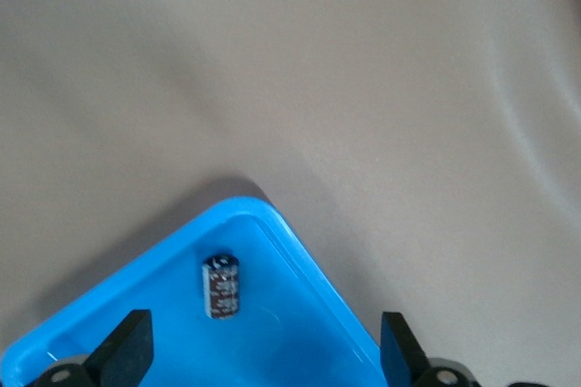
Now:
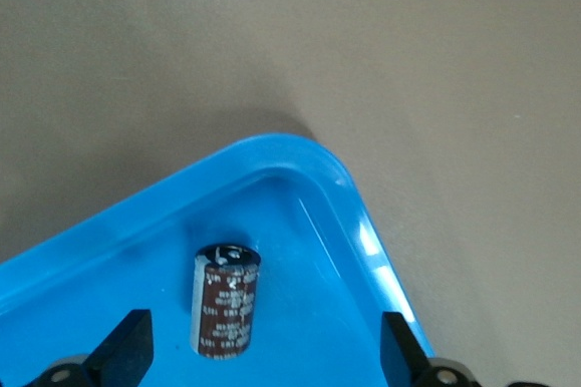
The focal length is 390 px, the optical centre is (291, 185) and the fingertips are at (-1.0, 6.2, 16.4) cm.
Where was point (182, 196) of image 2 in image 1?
[191, 237]
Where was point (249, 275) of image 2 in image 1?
[233, 271]
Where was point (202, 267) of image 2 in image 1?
[206, 270]
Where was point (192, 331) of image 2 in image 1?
[205, 306]
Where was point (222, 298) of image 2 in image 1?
[220, 286]
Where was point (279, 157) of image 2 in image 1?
[240, 209]
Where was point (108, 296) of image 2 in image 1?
[155, 293]
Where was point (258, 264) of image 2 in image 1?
[237, 264]
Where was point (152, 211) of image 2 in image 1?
[177, 247]
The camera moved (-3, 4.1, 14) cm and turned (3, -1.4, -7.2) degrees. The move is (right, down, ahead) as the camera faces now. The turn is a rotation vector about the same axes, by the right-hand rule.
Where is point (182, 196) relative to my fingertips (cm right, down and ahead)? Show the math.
Match in image 1: (191, 237)
Lens distortion: small
Without the rotation = (191, 237) rotated by (-3, 1.4, 7.2) degrees = (193, 245)
Shift in y = 245 − 196 = 49 px
Pixels from centre = 245 − 185 = 60 px
Depth = (focal length × move down − pixels from centre × move ahead) ÷ shift = (390 × 4.1 − 60 × 14) ÷ 49 = (1599 − 840) ÷ 49 = 759 ÷ 49 = 15.5 cm
Right of the camera = (x − centre x) × depth ÷ focal length = (182 − 291) × 15.5 ÷ 390 = -4.3 cm
Down from the camera = (y − centre y) × depth ÷ focal length = (196 − 185) × 15.5 ÷ 390 = 0.4 cm
Offset = (right, down, depth) − fingertips = (-4.3, 0.4, 15.5) − (-1.0, 6.2, 16.4) = (-3.3, -5.8, -0.9) cm
If I closed now, would that point be between the fingertips? no
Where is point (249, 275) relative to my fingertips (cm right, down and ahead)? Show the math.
Match in image 1: (233, 271)
Lens distortion: small
Without the rotation = (233, 271) rotated by (-3, 1.4, 7.2) degrees = (230, 285)
Shift in x = 230 − 249 = -19 px
Pixels from centre = 230 − 291 = -61 px
Depth = (focal length × move right − pixels from centre × move ahead) ÷ shift = (390 × (-3) − (-61) × 14) ÷ (-19) = (-1170 − (-854)) ÷ (-19) = -316 ÷ (-19) = 16.6 cm
Right of the camera = (x − centre x) × depth ÷ focal length = (249 − 291) × 16.6 ÷ 390 = -1.8 cm
Down from the camera = (y − centre y) × depth ÷ focal length = (275 − 185) × 16.6 ÷ 390 = 3.8 cm
Offset = (right, down, depth) − fingertips = (-1.8, 3.8, 16.6) − (-1.0, 6.2, 16.4) = (-0.8, -2.4, 0.2) cm
If I closed now, would that point be between the fingertips? no
